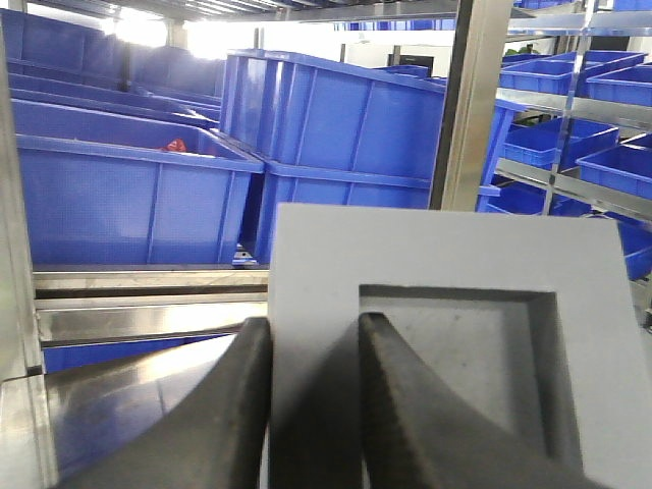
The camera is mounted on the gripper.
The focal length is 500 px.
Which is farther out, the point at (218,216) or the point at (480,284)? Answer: the point at (218,216)
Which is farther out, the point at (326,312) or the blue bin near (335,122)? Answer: the blue bin near (335,122)
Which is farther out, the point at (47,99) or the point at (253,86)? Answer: the point at (47,99)
